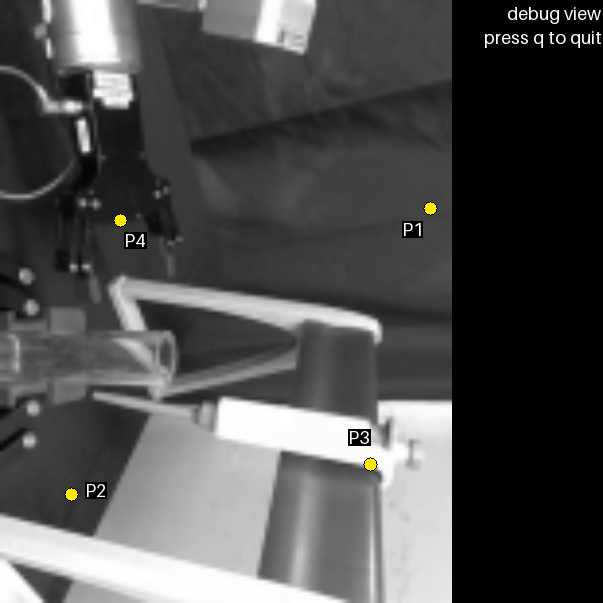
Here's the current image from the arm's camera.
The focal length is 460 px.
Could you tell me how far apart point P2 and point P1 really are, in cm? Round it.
62 centimeters

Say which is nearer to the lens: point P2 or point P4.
point P4

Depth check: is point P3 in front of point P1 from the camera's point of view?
yes

